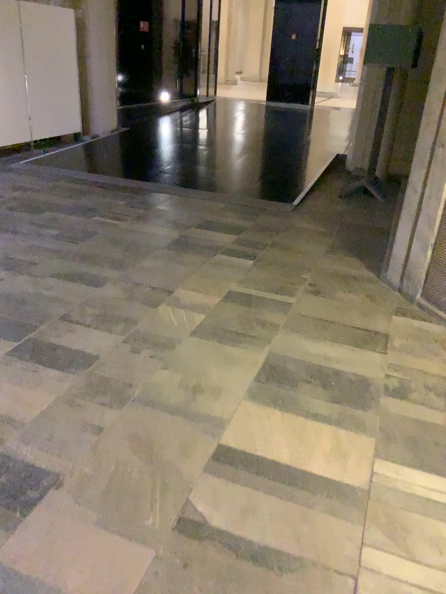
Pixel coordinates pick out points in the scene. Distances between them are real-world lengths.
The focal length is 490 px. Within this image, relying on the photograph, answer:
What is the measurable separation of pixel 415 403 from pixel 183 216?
3089 millimetres

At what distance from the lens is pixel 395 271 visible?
3.41 metres

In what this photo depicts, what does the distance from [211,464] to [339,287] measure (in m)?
1.94

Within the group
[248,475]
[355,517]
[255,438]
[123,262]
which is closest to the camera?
[355,517]

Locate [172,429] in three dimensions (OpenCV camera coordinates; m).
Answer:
(-0.21, 0.58, 2.06)

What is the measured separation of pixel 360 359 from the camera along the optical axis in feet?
8.69

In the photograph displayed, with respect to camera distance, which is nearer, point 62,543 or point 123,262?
point 62,543

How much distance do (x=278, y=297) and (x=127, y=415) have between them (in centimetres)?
149

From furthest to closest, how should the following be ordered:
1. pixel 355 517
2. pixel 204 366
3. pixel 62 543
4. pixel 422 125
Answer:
pixel 422 125, pixel 204 366, pixel 355 517, pixel 62 543

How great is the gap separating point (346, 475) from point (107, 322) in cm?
157

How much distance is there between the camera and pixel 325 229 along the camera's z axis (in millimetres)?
4586

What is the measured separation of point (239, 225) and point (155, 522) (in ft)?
10.9

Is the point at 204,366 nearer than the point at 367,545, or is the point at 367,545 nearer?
the point at 367,545

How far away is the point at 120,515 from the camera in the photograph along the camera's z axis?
166 cm

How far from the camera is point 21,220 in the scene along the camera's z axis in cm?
443

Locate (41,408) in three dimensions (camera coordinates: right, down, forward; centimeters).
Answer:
(-78, 51, 214)

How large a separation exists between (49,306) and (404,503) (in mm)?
2169

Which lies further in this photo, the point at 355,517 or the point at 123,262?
the point at 123,262

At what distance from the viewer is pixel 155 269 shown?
11.7 ft

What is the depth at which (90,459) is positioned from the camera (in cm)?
188

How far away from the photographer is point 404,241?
3.33 metres

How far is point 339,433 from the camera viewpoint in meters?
2.10

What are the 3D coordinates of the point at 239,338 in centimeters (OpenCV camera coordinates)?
(10, 27, 277)
